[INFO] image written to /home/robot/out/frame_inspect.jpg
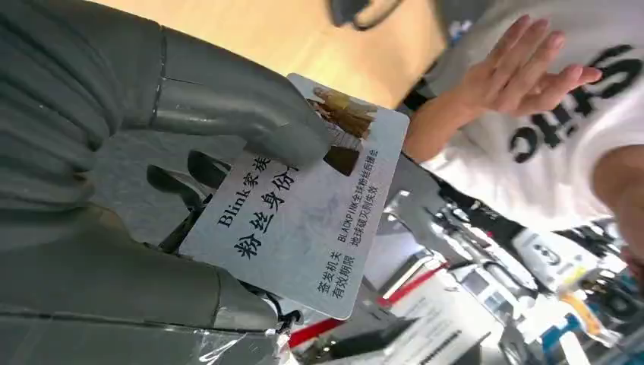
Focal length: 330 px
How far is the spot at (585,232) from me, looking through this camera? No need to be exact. 155 centimeters
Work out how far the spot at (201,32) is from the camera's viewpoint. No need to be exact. 29 centimeters
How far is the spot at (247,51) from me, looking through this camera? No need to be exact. 33 centimeters
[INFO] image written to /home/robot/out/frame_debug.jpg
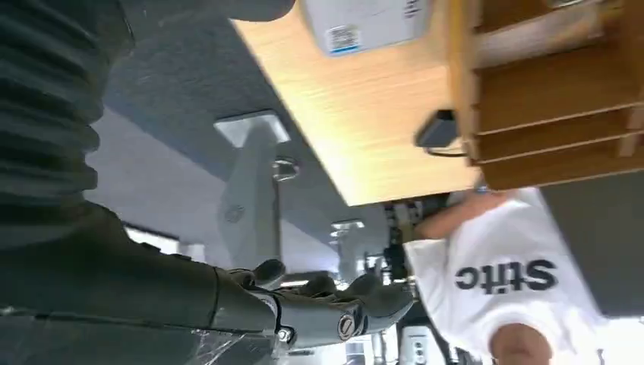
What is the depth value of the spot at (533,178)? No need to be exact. 26 centimeters
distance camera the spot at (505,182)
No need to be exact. 26 centimeters
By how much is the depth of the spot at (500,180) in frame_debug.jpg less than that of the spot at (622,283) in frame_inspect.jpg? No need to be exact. 125 centimeters
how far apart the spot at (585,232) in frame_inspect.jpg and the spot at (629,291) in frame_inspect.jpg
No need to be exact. 32 centimeters
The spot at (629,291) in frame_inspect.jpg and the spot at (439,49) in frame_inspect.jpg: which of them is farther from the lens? the spot at (629,291) in frame_inspect.jpg
